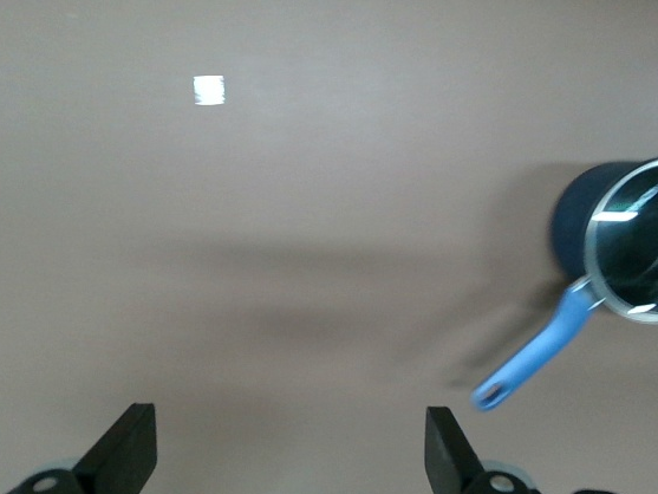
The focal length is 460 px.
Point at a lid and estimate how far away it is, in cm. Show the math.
Position in the image: (639, 242)
Opposite edges: (640, 167), (640, 319)
Size in the image = 319 - 167 = 152 px
Real size ≈ 15.8 cm
Depth = focal length × real size / size in the image = 460 × 15.8 / 152 = 47.8 cm
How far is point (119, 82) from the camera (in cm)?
49.9
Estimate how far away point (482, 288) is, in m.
0.551
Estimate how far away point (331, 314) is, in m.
0.549
